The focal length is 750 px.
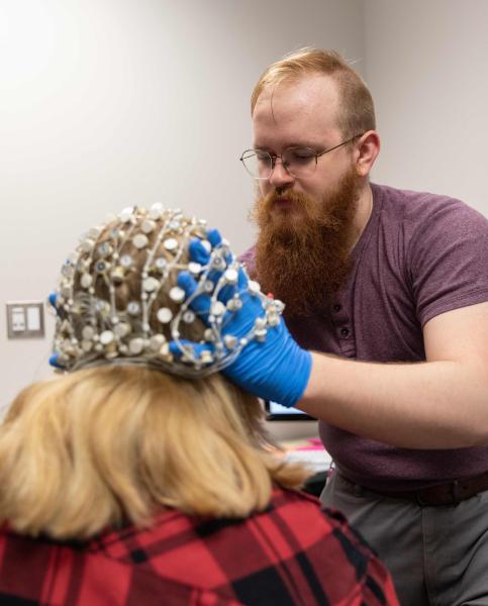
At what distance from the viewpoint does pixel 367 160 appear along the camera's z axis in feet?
4.86

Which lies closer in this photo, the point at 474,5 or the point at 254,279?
the point at 254,279

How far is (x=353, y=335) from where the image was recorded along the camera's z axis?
1413mm

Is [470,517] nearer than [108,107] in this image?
Yes

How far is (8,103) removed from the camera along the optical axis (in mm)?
2379

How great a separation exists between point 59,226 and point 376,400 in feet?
5.39

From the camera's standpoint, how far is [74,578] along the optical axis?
0.76 metres

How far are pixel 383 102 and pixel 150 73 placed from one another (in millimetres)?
880

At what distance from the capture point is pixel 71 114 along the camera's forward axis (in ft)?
8.07

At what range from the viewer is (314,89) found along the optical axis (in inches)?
55.3

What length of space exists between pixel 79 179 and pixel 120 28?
0.54 m

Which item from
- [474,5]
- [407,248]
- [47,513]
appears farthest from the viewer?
[474,5]

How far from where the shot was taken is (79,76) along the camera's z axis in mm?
2467

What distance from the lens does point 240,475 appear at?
84 centimetres

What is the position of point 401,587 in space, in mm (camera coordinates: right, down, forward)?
(296, 533, 1399)

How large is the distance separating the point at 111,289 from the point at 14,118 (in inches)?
67.8

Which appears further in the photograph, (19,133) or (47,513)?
(19,133)

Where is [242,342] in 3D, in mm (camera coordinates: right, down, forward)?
(-1, 51, 963)

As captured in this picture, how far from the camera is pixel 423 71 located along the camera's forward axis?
2.60 m

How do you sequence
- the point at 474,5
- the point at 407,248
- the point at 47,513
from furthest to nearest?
the point at 474,5, the point at 407,248, the point at 47,513

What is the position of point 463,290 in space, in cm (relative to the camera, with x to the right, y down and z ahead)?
(36, -2, 121)

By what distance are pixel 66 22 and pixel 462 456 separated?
6.17 feet

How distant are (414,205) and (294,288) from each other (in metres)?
0.27
